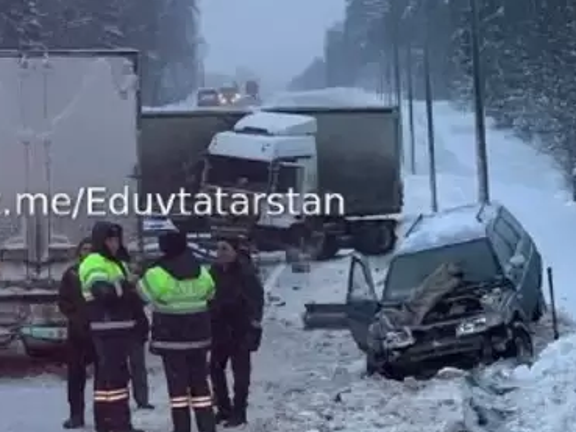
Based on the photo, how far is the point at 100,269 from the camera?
53.5ft

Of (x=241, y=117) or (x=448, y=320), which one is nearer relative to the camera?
(x=448, y=320)

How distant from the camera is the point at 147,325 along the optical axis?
16.9 m

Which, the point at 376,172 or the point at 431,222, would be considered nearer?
the point at 431,222

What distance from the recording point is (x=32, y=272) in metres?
21.2

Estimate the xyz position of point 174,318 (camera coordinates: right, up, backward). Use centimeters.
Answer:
(-93, -84, -1599)

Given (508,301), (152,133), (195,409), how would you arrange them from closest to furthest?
1. (195,409)
2. (508,301)
3. (152,133)

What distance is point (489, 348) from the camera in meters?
20.6

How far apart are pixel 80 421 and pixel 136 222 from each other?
4898mm

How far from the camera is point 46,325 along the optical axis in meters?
21.3

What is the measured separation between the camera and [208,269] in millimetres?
16978

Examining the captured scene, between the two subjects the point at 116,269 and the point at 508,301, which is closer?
the point at 116,269

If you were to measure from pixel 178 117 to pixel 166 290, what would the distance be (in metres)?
27.1

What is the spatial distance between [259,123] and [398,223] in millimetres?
4826

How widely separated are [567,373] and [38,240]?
7499 millimetres

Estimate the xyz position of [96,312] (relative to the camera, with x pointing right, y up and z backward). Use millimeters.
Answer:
(-1597, -807, -16298)

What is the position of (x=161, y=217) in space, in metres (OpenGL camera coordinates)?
(-2.70, -0.03, -41.98)

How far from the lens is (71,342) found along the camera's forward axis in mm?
16956

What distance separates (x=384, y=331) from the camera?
68.2ft

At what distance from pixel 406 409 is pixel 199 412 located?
234cm

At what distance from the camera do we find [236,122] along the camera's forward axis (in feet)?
142

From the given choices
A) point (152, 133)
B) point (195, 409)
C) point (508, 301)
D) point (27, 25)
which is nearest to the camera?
point (195, 409)

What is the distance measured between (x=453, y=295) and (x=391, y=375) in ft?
3.68
